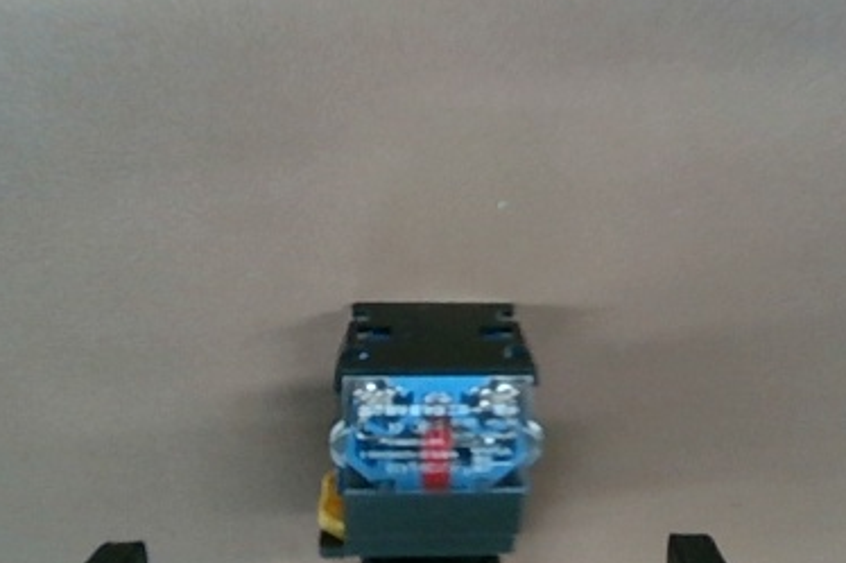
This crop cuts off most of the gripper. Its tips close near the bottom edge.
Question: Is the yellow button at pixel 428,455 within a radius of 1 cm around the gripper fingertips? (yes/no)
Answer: No

